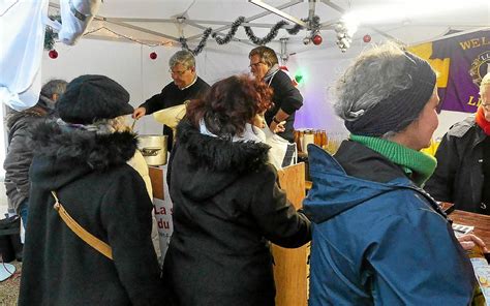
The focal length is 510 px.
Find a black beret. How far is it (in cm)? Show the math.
Pixel: (93, 100)
Opposite edges: (56, 103), (128, 96)
Span in the image = sqrt((128 - 56)^2 + (103 - 96)^2) = 72 px
Actual span: about 26.4 cm
Distance from the camera = focal length * actual span / span in the image = 510 * 26.4 / 72 = 187.0 cm
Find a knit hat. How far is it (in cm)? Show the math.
Pixel: (398, 102)
Opposite edges: (358, 134), (432, 70)
Span in the image = sqrt((432 - 358)^2 + (134 - 70)^2) = 98 px
Actual span: about 27.4 cm
Distance from the camera = focal length * actual span / span in the image = 510 * 27.4 / 98 = 142.6 cm
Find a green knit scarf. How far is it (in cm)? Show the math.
Pixel: (401, 157)
Opposite edges: (350, 134), (432, 173)
Span in the image = sqrt((432 - 350)^2 + (173 - 134)^2) = 91 px
Actual span: about 25.4 cm
Distance from the camera = focal length * actual span / span in the image = 510 * 25.4 / 91 = 142.4 cm
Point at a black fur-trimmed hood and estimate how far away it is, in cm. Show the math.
Pixel: (83, 146)
Opposite edges: (33, 140), (134, 151)
Span in the image = sqrt((134 - 33)^2 + (151 - 140)^2) = 102 px
Actual span: about 36.6 cm
Distance from the camera = focal length * actual span / span in the image = 510 * 36.6 / 102 = 183.0 cm
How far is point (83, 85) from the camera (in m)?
1.851
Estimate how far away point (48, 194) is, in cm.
191.0
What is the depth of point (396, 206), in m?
1.299
